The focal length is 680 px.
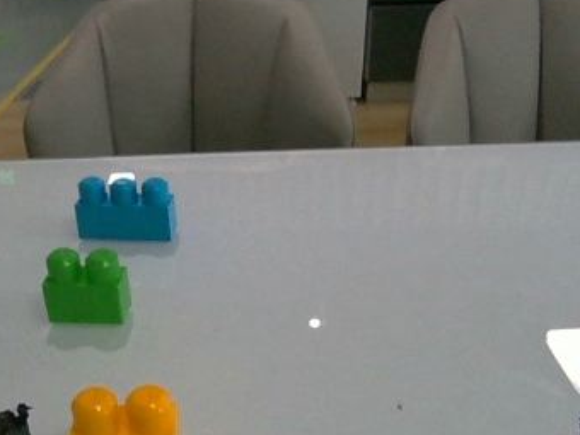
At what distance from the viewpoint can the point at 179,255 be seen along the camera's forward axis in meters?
0.656

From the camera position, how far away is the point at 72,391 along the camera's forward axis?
474mm

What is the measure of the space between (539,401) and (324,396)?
0.483ft

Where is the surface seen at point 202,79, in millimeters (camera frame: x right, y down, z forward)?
(-129, -200, 996)

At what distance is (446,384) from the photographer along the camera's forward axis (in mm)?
494

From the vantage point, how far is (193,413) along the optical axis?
45.8cm

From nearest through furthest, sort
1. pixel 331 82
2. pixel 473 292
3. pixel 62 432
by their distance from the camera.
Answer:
pixel 62 432 → pixel 473 292 → pixel 331 82

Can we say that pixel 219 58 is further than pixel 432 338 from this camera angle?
Yes

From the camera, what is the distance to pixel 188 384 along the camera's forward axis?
19.11 inches

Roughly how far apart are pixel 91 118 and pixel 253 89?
0.242m

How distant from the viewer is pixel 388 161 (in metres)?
0.897

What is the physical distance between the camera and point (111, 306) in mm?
534

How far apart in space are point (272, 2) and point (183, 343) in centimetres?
60.5

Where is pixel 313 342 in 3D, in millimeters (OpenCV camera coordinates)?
(17, 98, 535)

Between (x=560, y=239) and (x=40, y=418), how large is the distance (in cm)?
51.5

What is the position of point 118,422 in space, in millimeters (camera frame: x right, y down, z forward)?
(-100, 120, 385)

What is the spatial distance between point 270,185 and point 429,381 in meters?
0.382

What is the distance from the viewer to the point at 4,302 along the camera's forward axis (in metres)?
0.575

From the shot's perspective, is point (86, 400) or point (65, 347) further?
point (65, 347)

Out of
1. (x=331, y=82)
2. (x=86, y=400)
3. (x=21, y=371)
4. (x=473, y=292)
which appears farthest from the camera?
(x=331, y=82)

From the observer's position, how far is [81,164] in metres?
0.872

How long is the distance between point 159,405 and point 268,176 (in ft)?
1.610

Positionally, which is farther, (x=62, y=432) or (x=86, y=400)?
(x=62, y=432)
